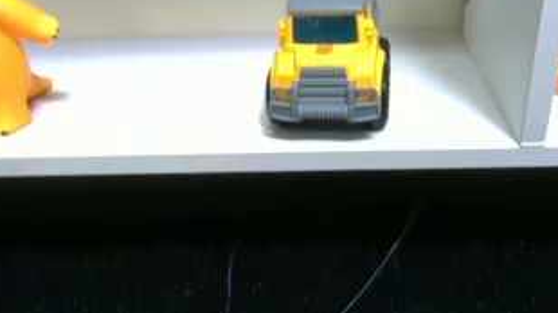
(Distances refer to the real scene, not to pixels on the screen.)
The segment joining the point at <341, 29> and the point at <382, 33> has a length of 17 cm.
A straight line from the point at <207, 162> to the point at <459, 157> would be 13 cm long.
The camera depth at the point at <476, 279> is 34 cm.
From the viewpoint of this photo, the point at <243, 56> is 43 cm away.
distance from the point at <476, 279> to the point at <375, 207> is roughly 10 cm
